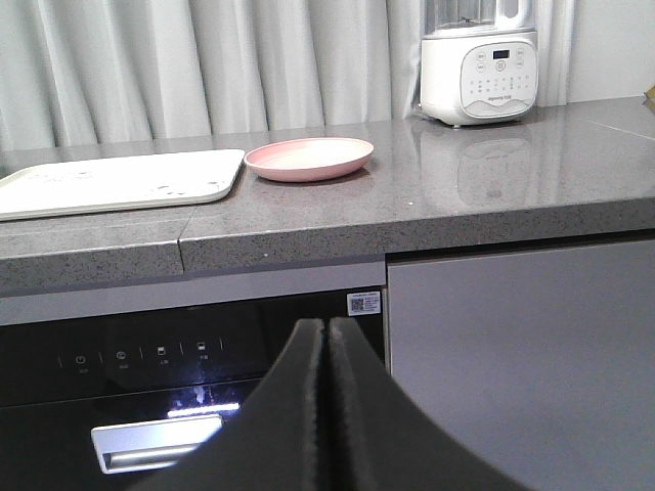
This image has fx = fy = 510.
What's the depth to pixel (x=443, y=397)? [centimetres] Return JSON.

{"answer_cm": 67.0}

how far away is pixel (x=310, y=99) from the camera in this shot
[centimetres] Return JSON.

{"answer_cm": 114.0}

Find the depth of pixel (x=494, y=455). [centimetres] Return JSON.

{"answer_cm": 71.4}

